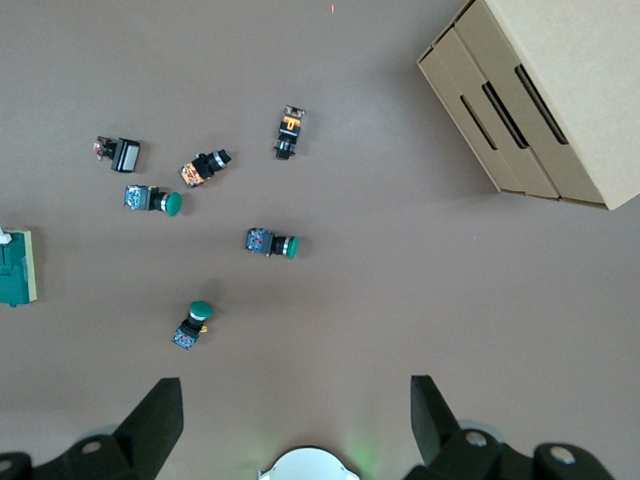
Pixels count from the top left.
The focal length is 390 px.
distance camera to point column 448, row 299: 654 millimeters
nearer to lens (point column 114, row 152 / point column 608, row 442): point column 114, row 152
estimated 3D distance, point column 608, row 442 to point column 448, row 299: 412 millimeters
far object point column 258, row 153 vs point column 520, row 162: point column 258, row 153
